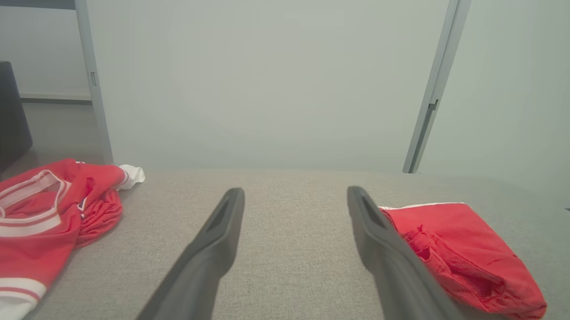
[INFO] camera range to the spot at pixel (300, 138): 821 mm
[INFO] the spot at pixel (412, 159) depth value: 896 mm
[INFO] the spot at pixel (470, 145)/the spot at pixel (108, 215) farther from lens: the spot at pixel (470, 145)
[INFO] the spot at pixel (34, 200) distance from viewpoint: 334 mm
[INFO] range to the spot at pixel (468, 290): 222 mm
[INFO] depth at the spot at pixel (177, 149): 795 mm
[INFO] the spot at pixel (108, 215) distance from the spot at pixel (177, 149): 506 mm
